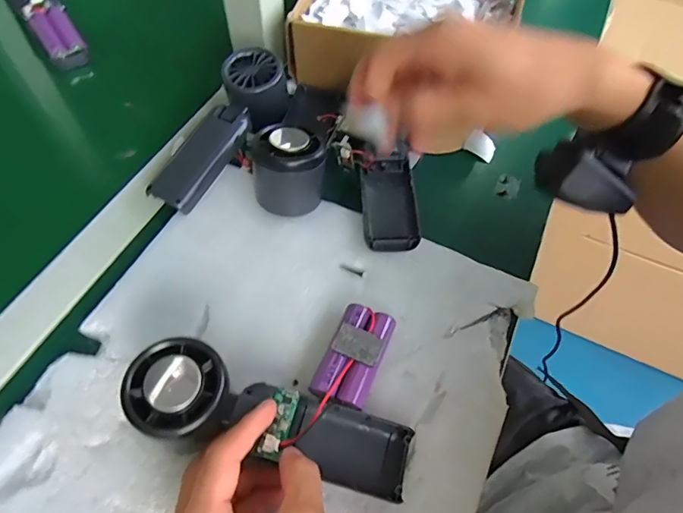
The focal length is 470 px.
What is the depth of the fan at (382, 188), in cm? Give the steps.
Edges: (252, 172), (416, 205)
True span ≈ 13.0 cm
Apparent span = √((416 − 252)² + (205 − 172)²) = 167 px
Depth = focal length × true span ÷ apparent span = 470 × 13.0 ÷ 167 = 36.6 cm
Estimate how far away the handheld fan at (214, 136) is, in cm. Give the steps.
Edges: (274, 54), (178, 211)
True span ≈ 15.6 cm
Apparent span = √((274 − 178)² + (211 − 54)²) = 184 px
Depth = focal length × true span ÷ apparent span = 470 × 15.6 ÷ 184 = 39.8 cm
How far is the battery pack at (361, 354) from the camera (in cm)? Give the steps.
Edges: (370, 309), (335, 399)
True span ≈ 6.4 cm
Apparent span = √((370 − 335)² + (399 − 309)²) = 97 px
Depth = focal length × true span ÷ apparent span = 470 × 6.4 ÷ 97 = 31.0 cm
